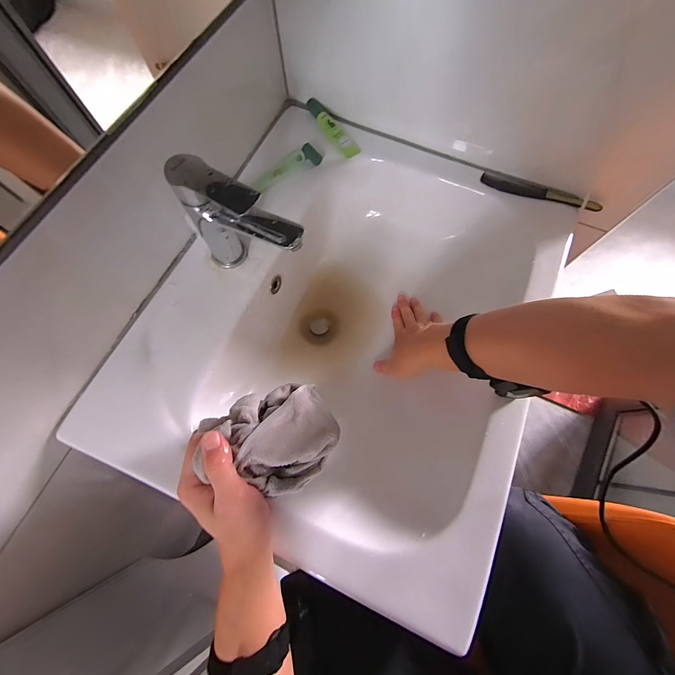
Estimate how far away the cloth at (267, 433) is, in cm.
31.0
